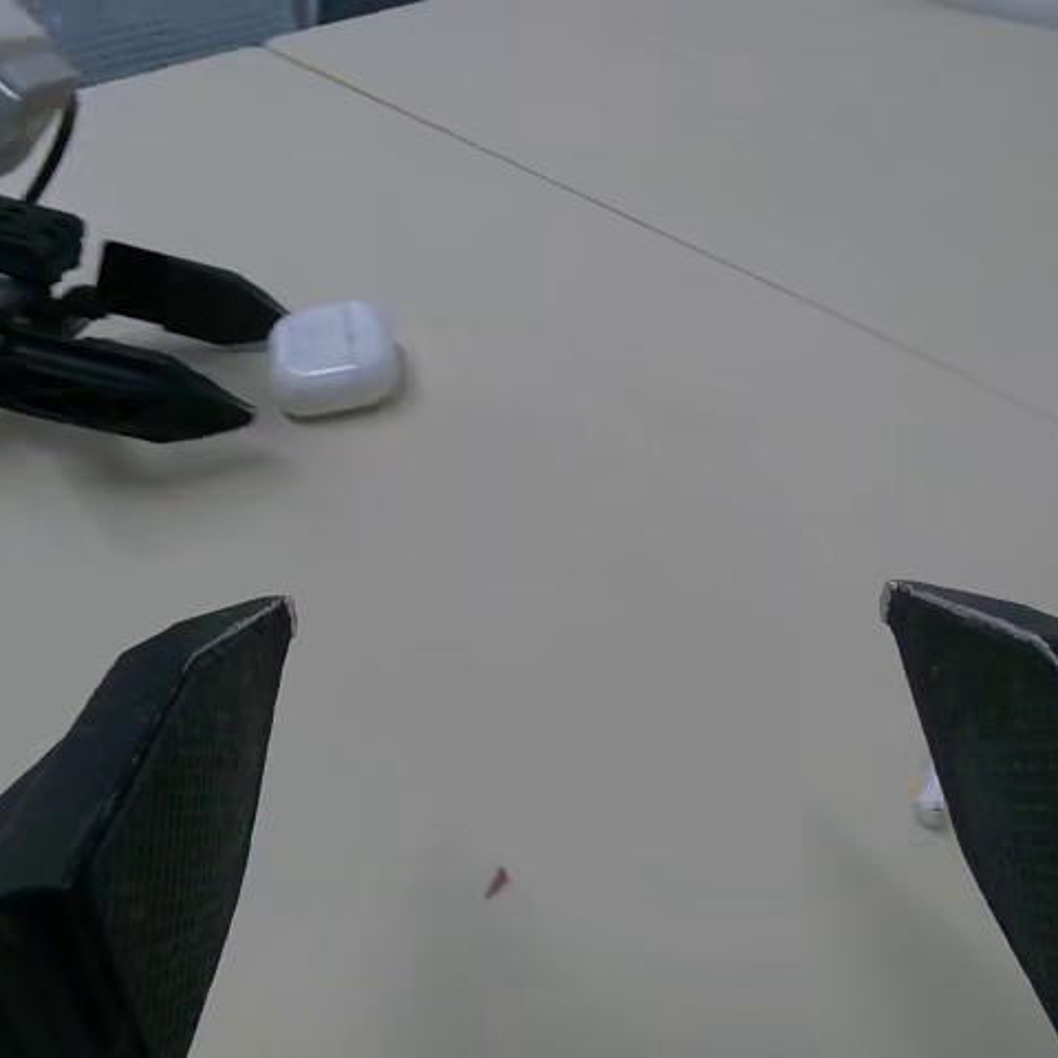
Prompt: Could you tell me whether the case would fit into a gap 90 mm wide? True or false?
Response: true

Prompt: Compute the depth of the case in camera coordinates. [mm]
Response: 279

